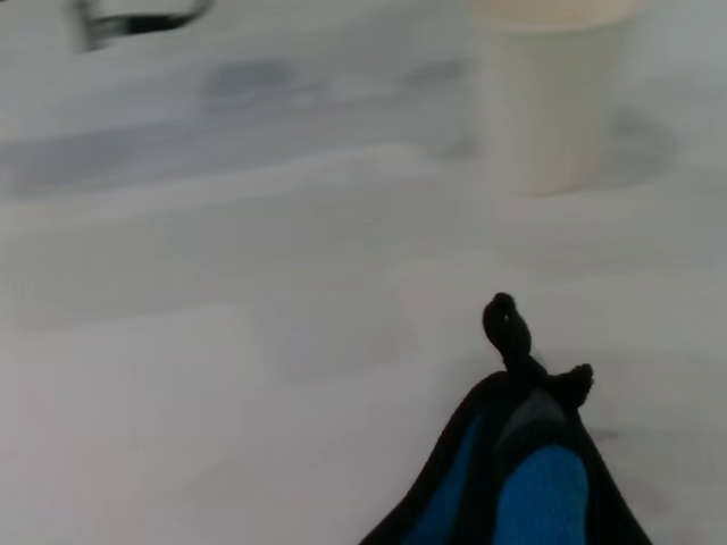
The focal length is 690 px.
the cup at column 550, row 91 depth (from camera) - 10.8in
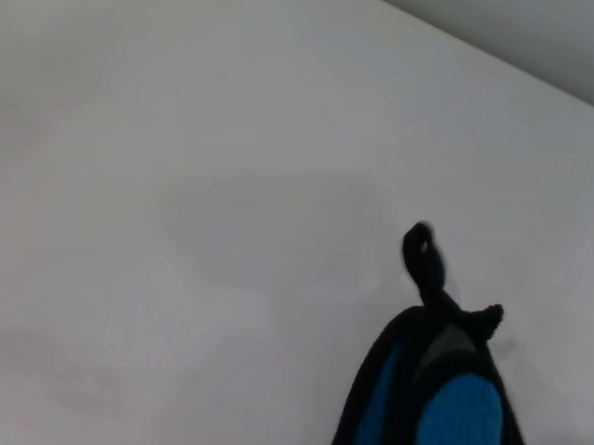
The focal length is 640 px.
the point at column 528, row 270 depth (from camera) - 11.7in
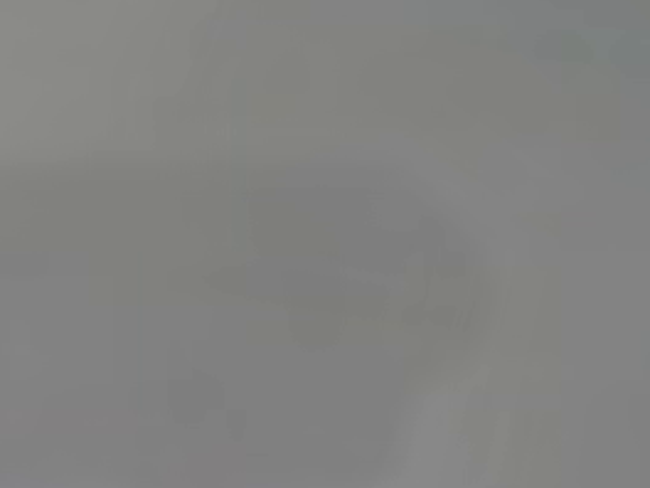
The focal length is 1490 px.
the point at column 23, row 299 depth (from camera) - 10.4in
